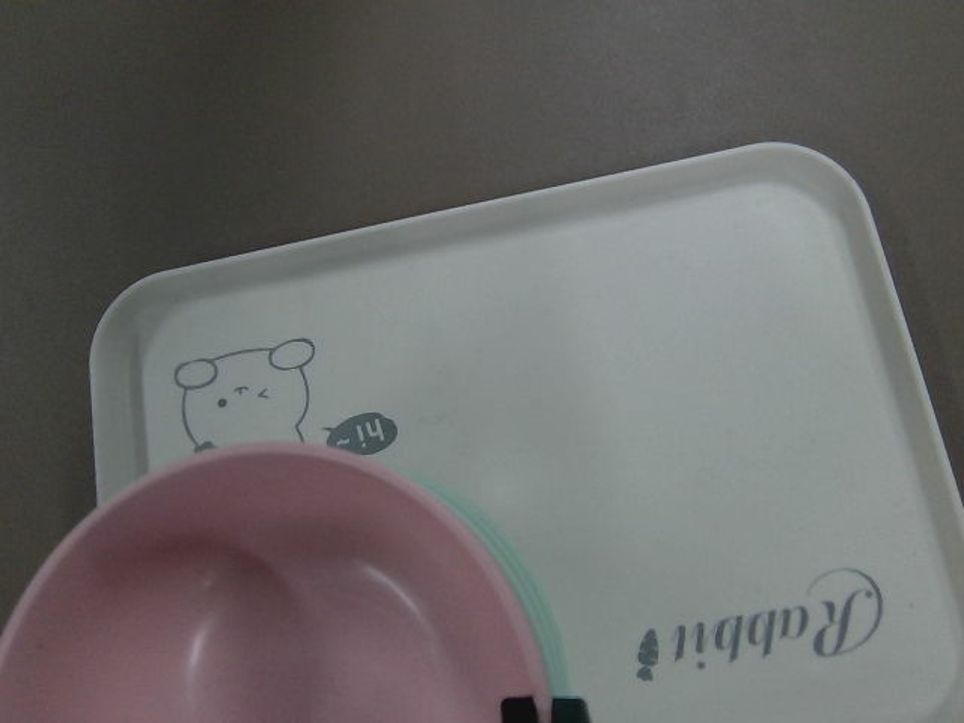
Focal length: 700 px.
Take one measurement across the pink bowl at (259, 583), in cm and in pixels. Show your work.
Physical size: about 12.5 cm
Edge pixels: (33, 582), (505, 582)
Size in the image = 505 - 33 = 472 px
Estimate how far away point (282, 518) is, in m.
0.208
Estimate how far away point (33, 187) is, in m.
0.315
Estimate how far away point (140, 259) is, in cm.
30.1
